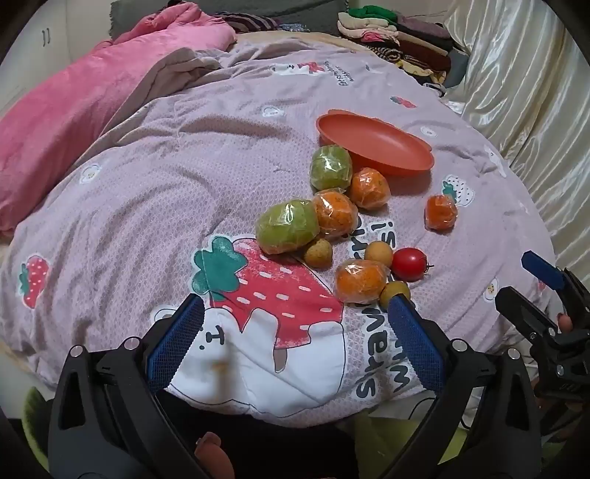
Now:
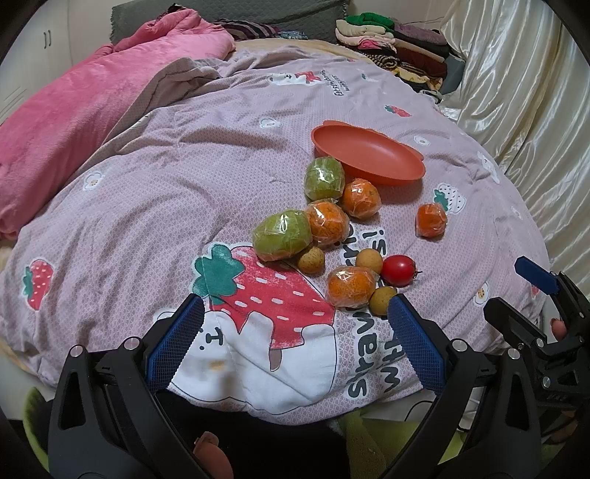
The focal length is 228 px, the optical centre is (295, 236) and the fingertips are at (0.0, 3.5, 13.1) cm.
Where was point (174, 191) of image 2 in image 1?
[173, 181]
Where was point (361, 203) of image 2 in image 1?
[370, 194]
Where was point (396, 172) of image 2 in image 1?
[406, 163]
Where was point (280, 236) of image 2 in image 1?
[286, 227]
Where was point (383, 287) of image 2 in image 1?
[393, 282]
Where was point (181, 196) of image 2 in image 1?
[180, 186]
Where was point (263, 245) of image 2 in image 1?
[267, 236]
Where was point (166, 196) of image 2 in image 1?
[164, 187]
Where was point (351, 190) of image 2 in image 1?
[359, 179]
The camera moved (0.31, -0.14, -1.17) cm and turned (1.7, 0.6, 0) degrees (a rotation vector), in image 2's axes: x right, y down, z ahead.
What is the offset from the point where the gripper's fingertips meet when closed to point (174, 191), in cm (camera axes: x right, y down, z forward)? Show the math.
In image 1: (173, 181)
Lens distortion: too large to triangulate
Depth by eye ~ 20.1 cm
Right of the camera ~ -12.0 cm
Down from the camera ~ -4.5 cm
From the fingertips = (right, down, depth) - fingertips = (-12.0, -4.5, 20.1) - (0.0, 3.5, 13.1) = (-12.0, -8.0, 7.0) cm
Would closing now pinch that exact spot? no
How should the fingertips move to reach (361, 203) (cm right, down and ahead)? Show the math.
In image 1: (370, 194)
Lens distortion: small
Without the rotation = (370, 194) rotated by (-1.7, -0.6, 0) degrees = (367, 201)
Shift in x = 367 - 361 = 6 px, too small to triangulate
Depth by eye ~ 21.8 cm
Right of the camera ~ 6.6 cm
Down from the camera ~ -3.2 cm
From the fingertips = (right, down, depth) - fingertips = (6.6, -3.2, 21.8) - (0.0, 3.5, 13.1) = (6.6, -6.7, 8.7) cm
Would closing now pinch that exact spot? no
